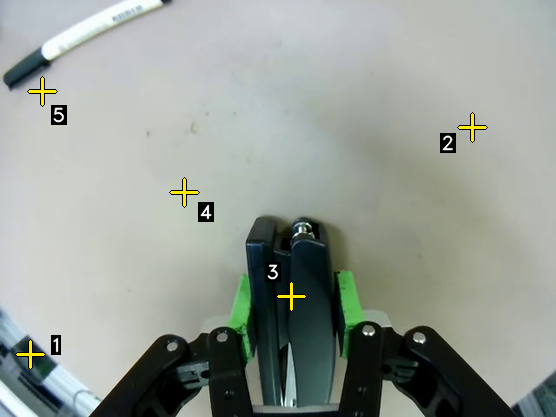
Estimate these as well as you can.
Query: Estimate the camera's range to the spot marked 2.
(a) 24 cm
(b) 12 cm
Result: b
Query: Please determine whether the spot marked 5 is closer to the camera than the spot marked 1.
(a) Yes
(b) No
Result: a
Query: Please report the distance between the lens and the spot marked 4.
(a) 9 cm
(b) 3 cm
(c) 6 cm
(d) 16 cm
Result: d
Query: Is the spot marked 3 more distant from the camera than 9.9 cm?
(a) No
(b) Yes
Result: b
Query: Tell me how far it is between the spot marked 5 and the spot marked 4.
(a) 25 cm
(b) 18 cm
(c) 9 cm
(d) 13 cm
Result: d
